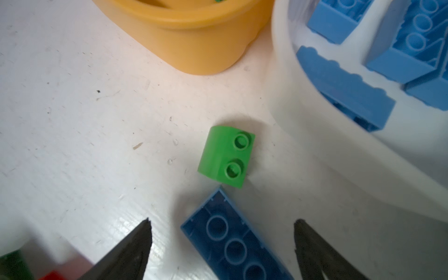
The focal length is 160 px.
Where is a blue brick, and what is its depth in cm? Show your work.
Pixel: (223, 237)
Endpoints: (212, 269), (256, 233)
Apparent span = √((256 − 212)² + (269 − 233)²) = 57 px
Real span ≈ 3.2 cm
Depth = focal length × real span / apparent span = 160 × 3.2 / 57 = 9.0 cm
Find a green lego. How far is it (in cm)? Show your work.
Pixel: (229, 144)
Endpoints: (218, 181), (235, 128)
Apparent span = √((235 − 218)² + (181 − 128)²) = 56 px
Real span ≈ 3.1 cm
Depth = focal length × real span / apparent span = 160 × 3.1 / 56 = 8.9 cm
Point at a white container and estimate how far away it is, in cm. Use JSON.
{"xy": [352, 142], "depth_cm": 5.8}
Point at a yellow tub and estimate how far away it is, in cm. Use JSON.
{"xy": [199, 34], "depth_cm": 7.5}
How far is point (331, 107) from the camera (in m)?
0.06
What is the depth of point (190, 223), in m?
0.10
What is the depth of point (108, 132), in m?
0.12
